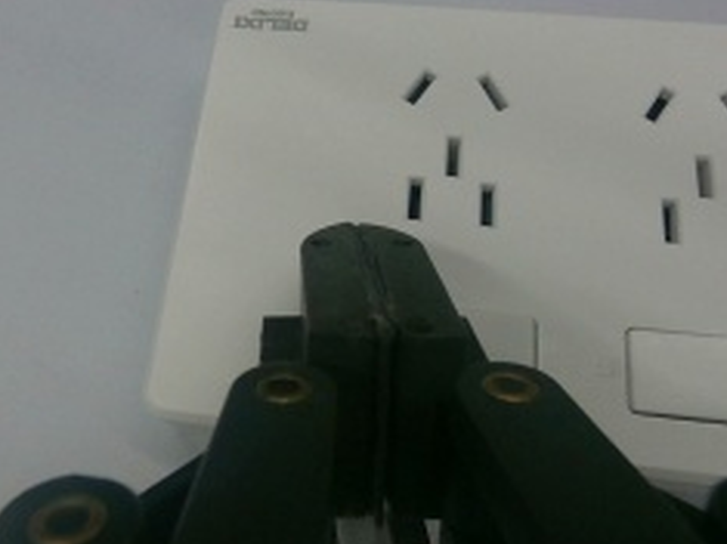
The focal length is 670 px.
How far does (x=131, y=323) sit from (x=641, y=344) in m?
0.10

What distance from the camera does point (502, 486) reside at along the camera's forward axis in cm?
6.3

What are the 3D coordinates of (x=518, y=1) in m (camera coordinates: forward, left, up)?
(0.168, -0.038, 0.067)

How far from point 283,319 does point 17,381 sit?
73mm

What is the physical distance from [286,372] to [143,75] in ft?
0.36

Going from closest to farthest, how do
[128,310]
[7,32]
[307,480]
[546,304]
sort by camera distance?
[307,480] → [546,304] → [128,310] → [7,32]

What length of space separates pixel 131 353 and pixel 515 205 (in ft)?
0.27

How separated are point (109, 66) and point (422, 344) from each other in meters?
0.12

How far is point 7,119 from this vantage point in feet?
0.50

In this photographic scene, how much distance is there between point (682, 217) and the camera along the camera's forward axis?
0.400ft

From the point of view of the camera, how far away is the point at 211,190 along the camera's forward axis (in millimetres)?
121

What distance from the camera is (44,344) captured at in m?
0.14

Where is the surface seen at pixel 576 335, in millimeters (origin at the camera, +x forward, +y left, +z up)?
(115, -35, -10)

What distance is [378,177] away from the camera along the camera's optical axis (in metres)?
0.12

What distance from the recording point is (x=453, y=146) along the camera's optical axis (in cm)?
12.6

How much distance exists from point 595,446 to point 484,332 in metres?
0.05

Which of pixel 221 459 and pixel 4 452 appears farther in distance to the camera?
pixel 4 452

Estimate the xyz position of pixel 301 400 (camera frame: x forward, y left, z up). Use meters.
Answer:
(0.072, 0.007, -0.014)

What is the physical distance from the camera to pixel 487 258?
0.389 feet

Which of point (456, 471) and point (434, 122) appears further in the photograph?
point (434, 122)

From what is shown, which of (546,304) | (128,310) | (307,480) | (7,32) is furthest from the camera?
(7,32)

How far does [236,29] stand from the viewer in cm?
13.3

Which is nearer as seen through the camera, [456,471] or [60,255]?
[456,471]
